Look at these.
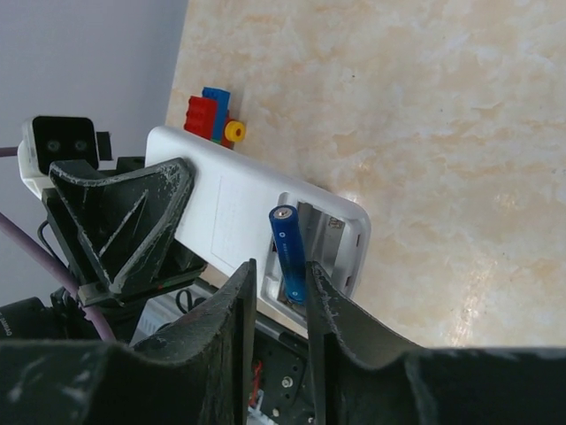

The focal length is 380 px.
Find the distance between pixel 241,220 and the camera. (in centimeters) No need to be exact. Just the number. 16
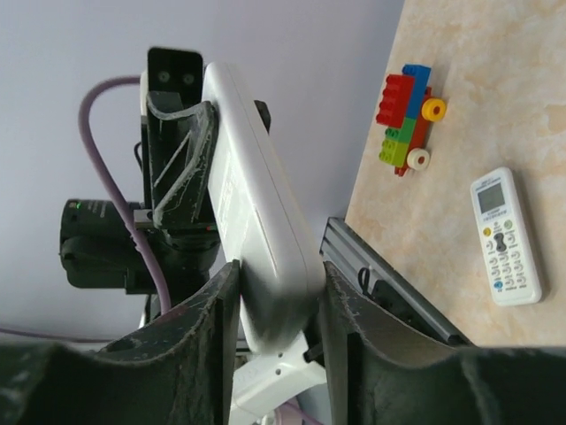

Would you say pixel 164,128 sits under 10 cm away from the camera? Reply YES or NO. NO
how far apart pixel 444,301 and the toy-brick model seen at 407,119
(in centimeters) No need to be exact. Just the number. 23
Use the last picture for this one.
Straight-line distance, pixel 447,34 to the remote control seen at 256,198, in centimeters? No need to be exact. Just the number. 48
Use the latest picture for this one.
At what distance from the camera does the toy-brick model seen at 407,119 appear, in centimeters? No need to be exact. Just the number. 48
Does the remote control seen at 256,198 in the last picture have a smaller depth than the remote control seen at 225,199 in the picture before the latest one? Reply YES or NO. YES
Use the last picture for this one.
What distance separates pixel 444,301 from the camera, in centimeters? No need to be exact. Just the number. 45
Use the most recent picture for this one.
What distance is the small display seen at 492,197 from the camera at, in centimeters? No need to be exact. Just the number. 37
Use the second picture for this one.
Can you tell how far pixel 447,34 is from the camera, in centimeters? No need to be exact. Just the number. 49
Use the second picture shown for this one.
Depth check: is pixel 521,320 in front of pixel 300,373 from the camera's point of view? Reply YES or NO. YES
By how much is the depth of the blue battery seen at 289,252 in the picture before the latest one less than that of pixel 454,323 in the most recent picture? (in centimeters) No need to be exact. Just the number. 30
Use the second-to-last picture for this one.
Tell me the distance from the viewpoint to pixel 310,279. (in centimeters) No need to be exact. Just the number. 12
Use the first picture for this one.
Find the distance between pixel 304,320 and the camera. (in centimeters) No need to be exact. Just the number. 15
